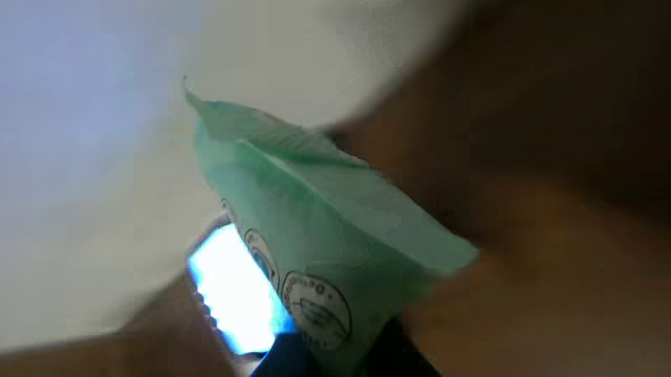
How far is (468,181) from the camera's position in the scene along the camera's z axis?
187 millimetres

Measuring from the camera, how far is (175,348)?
48.3 cm

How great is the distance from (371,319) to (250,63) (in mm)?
151

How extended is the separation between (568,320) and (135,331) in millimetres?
734

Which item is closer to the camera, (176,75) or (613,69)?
(613,69)

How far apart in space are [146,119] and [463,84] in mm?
186

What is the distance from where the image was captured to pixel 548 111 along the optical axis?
0.161 meters

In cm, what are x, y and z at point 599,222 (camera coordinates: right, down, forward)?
(11.2, 1.5, 14.2)

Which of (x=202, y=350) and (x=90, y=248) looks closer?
(x=90, y=248)

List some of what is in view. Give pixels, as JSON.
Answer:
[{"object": "packet", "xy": [316, 230]}]

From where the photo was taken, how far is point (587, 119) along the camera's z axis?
0.149m

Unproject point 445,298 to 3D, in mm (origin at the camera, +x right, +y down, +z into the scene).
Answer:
(63, 63, 190)

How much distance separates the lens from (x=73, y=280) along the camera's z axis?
383mm

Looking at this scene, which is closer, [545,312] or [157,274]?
[545,312]

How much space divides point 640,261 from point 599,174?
3.7cm

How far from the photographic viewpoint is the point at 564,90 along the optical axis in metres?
0.157

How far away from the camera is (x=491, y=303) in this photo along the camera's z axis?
0.171m

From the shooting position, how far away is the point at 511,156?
171 mm
